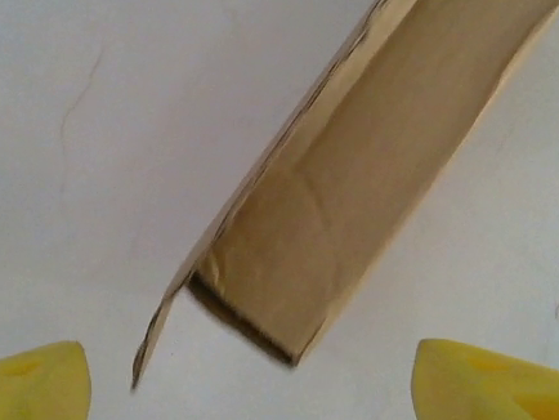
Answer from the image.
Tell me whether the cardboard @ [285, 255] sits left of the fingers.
no
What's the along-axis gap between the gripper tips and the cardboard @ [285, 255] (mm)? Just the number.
79
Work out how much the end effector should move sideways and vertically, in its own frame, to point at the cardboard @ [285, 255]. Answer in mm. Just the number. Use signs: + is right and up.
(13, -30)
